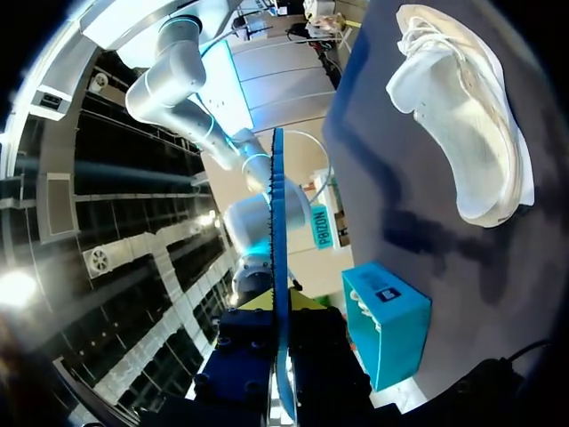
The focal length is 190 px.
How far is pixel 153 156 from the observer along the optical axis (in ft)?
15.374

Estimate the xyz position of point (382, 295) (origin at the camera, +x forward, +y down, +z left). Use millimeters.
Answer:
(409, 202, -259)

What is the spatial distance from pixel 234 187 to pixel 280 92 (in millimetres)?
1319

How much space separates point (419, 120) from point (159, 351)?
5.940m

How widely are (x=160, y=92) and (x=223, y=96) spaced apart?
1595mm

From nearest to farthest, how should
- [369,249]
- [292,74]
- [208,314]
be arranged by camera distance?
[369,249]
[292,74]
[208,314]

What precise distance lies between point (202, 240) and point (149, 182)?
2888 millimetres

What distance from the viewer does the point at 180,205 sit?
5749 millimetres

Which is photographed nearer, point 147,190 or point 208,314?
point 147,190

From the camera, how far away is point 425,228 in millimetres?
311

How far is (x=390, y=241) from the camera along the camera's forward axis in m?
0.490

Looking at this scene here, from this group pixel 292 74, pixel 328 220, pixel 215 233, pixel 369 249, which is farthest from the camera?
pixel 215 233

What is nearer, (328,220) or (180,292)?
(328,220)

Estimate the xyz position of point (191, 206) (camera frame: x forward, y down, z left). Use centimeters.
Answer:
(624.8, -40.4, 330.9)

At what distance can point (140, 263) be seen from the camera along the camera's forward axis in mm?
3782

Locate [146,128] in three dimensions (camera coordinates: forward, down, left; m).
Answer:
(4.359, -2.883, 4.407)

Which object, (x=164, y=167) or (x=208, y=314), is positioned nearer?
(x=164, y=167)

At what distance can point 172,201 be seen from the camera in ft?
17.664

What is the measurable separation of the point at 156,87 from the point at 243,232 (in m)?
0.349

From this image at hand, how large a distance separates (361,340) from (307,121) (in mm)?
2109

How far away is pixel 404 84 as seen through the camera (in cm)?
10.5

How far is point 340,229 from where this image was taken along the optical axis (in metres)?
1.760

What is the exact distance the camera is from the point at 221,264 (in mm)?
7291
